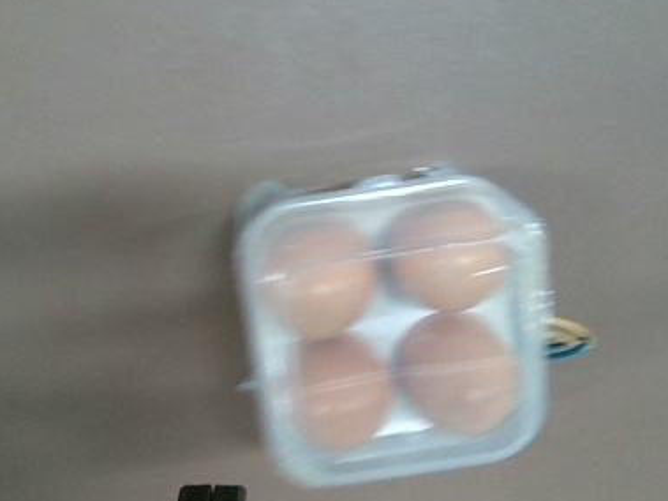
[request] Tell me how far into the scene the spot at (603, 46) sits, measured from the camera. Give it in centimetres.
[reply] 28.3cm
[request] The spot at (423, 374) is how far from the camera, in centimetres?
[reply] 24.9cm
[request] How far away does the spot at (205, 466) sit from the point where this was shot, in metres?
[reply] 0.296m
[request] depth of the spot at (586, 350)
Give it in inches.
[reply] 12.3in
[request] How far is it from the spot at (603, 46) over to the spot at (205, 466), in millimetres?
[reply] 239mm
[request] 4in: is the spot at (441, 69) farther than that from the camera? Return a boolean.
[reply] True
